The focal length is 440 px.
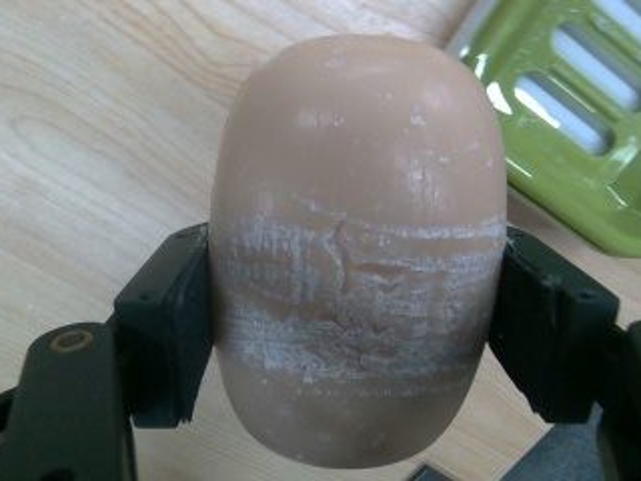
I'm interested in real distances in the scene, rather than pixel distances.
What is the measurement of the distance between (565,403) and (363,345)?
36 millimetres

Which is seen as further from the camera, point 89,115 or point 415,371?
point 89,115

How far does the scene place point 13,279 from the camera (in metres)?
0.17

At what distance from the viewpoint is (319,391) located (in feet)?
0.26

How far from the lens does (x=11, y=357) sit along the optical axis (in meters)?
0.18

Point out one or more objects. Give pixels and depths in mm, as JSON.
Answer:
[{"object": "green soap dish", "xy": [617, 131], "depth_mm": 149}]

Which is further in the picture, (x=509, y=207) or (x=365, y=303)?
(x=509, y=207)

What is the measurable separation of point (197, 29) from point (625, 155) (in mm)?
153

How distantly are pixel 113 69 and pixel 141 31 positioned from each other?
0.052 feet

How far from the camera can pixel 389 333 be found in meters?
0.08

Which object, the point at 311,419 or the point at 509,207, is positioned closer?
the point at 311,419

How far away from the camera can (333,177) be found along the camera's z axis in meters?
0.07

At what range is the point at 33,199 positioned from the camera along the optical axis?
159 millimetres

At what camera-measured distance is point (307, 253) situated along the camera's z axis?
7.3cm

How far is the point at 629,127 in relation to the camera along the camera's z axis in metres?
0.15

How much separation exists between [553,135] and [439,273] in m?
0.10

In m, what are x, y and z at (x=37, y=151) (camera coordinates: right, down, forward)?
(-0.100, -0.032, 0.153)

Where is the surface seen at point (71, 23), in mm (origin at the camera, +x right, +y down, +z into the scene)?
(-81, -71, 141)
